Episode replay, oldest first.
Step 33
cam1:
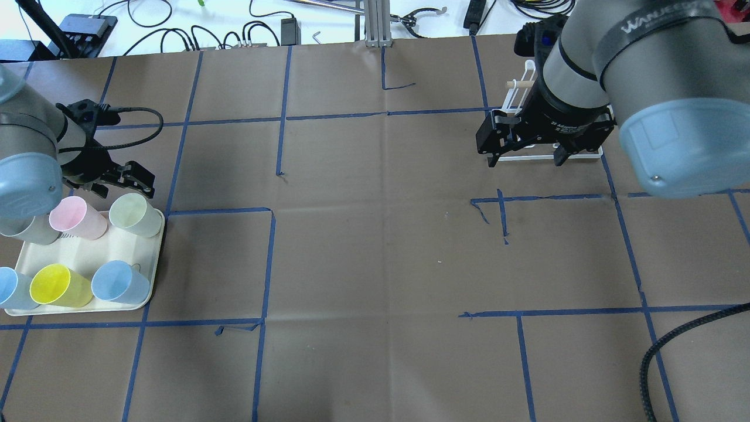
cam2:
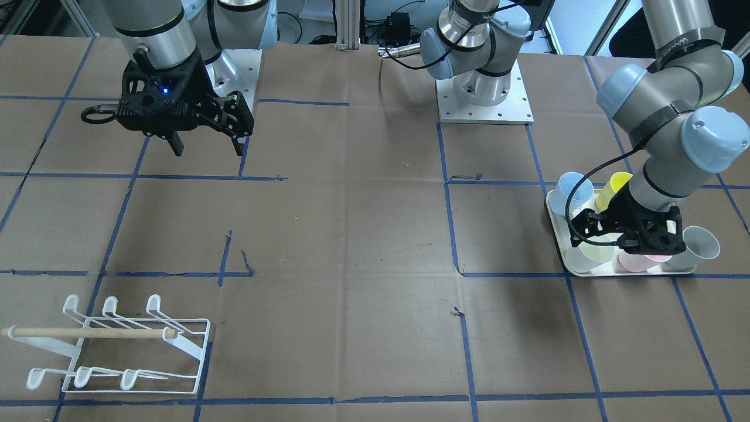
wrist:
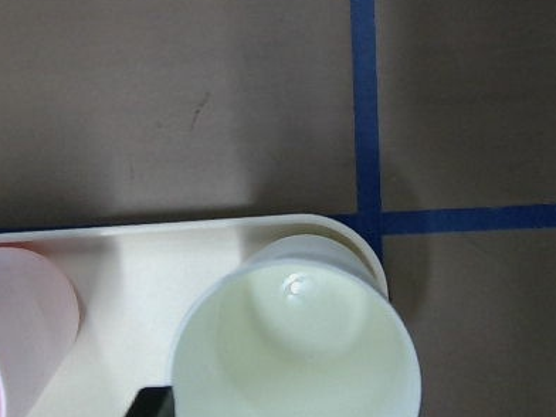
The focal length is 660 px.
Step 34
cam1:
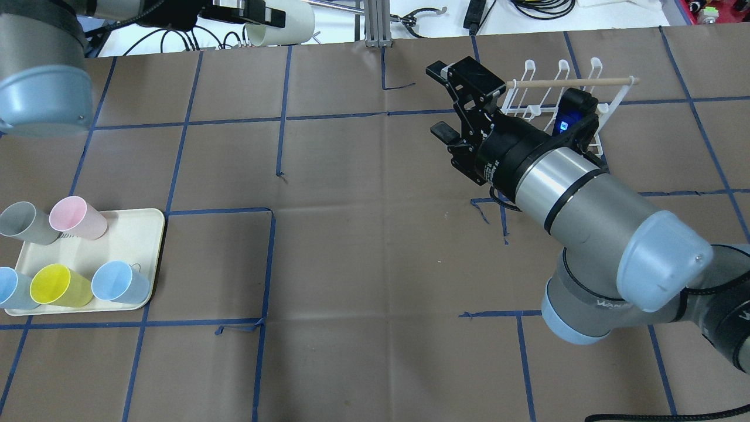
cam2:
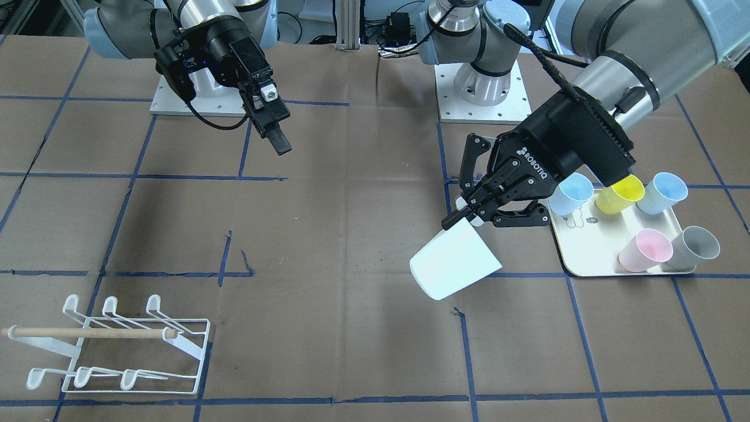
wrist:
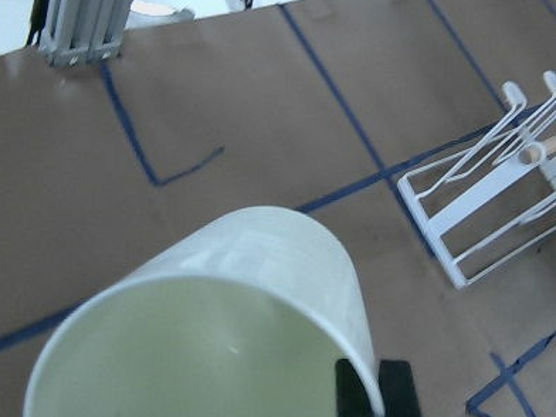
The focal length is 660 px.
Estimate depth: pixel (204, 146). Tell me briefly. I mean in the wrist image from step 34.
Close to 641 mm.
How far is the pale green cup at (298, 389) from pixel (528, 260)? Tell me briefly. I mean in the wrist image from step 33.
About 109 mm apart.
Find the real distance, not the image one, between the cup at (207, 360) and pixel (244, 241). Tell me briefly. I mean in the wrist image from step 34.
It comes to 58 mm.
